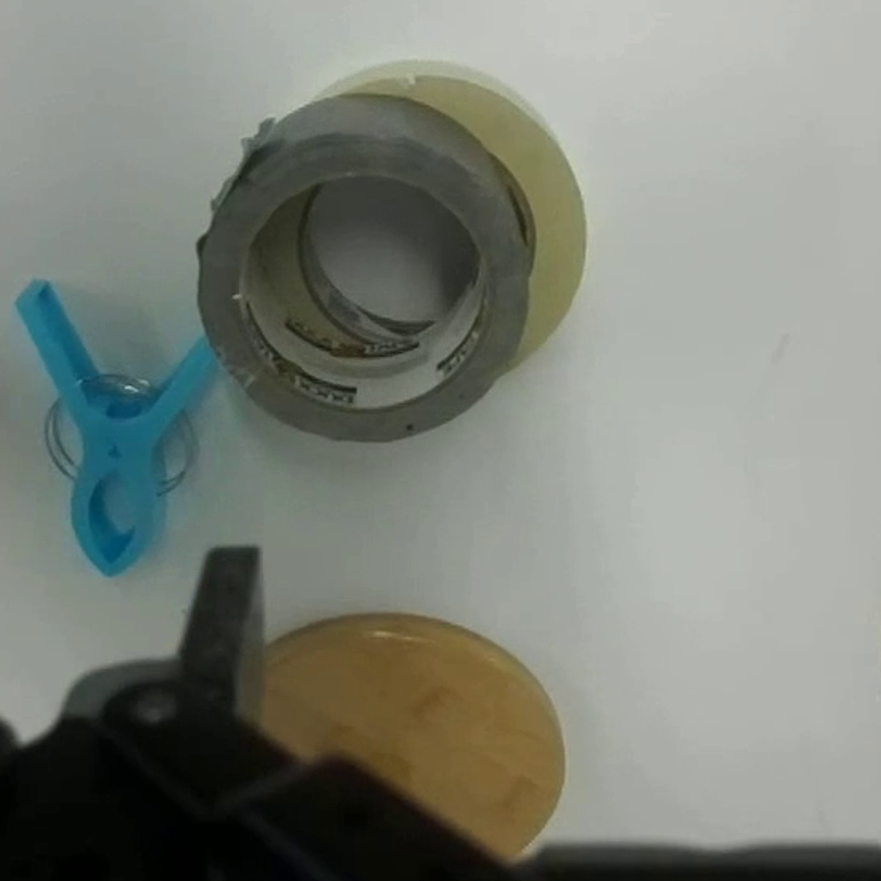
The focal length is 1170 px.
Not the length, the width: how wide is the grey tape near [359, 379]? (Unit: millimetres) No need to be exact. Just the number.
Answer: 98
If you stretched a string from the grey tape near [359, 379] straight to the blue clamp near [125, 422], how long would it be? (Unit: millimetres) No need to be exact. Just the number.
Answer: 103
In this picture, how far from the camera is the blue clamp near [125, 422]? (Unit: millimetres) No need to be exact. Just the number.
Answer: 441
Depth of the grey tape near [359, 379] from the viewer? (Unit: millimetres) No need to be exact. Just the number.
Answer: 390
